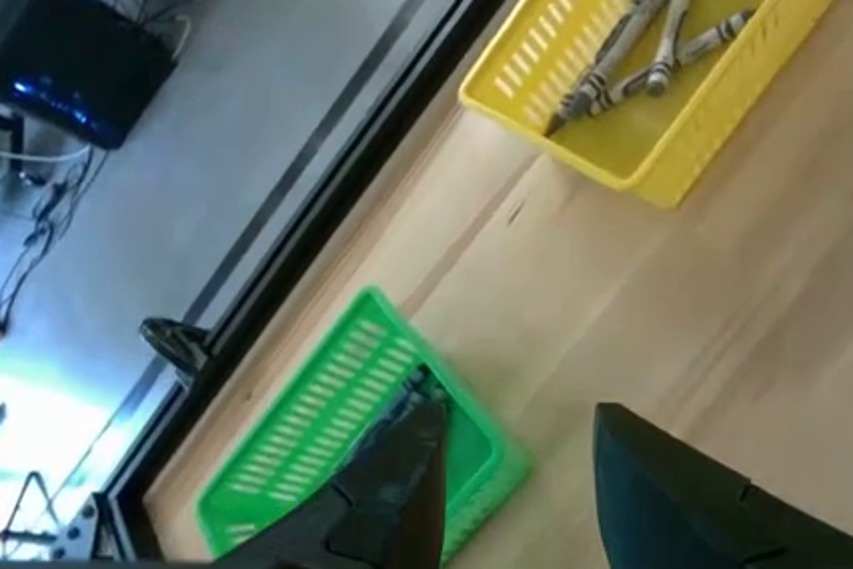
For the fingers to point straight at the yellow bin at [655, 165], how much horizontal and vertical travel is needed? Right 6.1cm / up 2.8cm.
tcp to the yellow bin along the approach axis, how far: 15.5cm.
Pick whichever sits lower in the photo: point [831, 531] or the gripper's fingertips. Point [831, 531].
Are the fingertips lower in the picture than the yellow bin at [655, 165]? Yes.
